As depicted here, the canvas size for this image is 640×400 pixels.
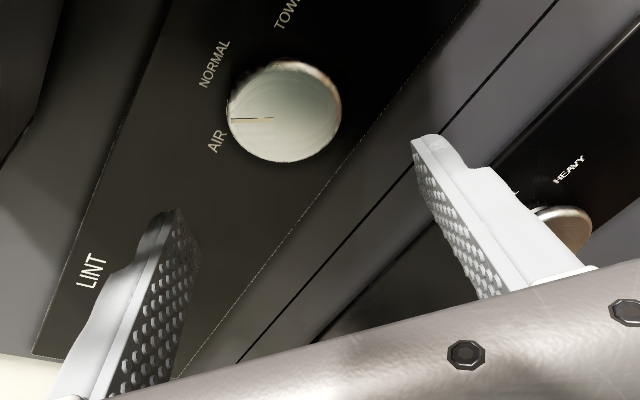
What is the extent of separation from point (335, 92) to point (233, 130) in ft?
0.159

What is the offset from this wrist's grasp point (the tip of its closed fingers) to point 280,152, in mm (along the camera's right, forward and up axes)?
(-12, 60, 22)

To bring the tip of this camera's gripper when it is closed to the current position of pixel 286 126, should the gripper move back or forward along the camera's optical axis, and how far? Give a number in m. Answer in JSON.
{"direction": "forward", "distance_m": 0.051}

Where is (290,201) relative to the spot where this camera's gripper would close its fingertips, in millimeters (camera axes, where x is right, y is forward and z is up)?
(-11, 108, -1)

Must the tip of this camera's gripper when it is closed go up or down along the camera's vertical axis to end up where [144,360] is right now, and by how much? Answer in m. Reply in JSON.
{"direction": "down", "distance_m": 0.037}

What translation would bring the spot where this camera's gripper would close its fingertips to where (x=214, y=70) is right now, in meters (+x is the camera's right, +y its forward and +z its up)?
(-0.041, 0.051, 0.058)

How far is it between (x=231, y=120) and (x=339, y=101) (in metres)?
0.048

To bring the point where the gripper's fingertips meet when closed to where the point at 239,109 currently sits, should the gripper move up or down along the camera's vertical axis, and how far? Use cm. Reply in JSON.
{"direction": "up", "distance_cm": 3.9}

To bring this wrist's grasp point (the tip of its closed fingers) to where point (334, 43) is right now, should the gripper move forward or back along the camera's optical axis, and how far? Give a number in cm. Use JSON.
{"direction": "forward", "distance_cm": 4.9}

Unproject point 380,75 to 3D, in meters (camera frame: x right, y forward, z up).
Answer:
(0.029, 0.214, 0.059)

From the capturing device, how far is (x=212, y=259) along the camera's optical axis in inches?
11.21

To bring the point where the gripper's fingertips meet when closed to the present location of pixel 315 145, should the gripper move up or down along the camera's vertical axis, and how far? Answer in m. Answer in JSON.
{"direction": "up", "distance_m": 0.025}

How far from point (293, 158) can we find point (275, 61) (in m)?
0.048

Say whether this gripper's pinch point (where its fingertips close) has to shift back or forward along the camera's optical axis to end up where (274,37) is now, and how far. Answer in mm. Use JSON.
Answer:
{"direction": "forward", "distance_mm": 44}

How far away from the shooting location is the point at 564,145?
0.257 m

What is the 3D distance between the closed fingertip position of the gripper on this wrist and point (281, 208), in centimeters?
11.2

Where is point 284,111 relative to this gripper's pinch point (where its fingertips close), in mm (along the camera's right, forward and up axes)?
(-9, 46, 39)

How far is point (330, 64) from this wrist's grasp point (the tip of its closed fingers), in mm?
84

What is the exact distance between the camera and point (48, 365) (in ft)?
1.345

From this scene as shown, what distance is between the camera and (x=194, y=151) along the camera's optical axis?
23.0cm
